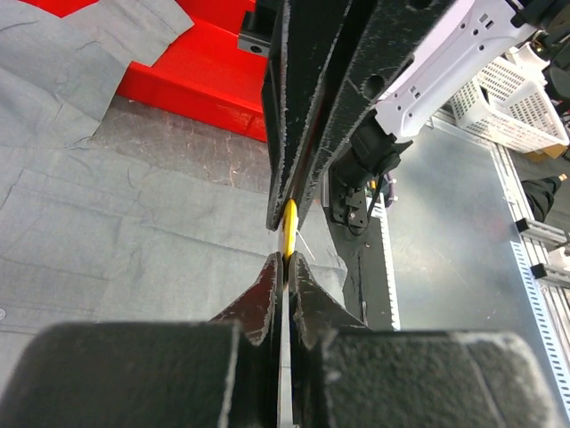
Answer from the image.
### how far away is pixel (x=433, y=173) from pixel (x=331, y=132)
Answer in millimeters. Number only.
697

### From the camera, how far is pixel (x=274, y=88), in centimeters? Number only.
16.8

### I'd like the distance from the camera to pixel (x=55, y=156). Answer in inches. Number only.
17.0

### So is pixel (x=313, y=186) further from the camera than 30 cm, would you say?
no

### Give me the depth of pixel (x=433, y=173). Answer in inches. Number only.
30.2

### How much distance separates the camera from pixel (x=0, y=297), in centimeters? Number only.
34.3

